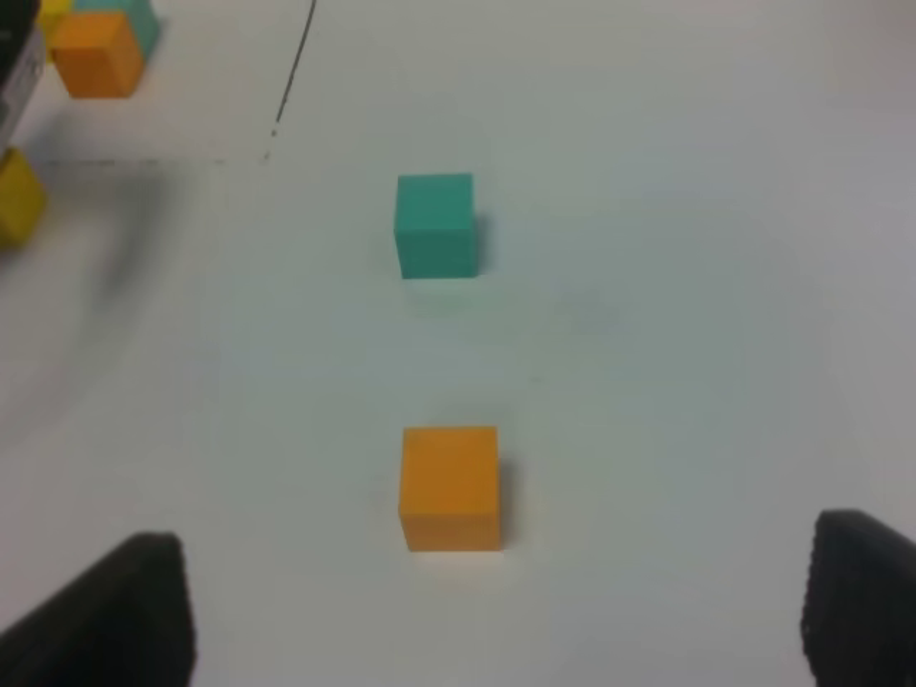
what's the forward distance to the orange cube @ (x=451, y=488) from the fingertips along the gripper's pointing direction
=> Roughly 7.9 in
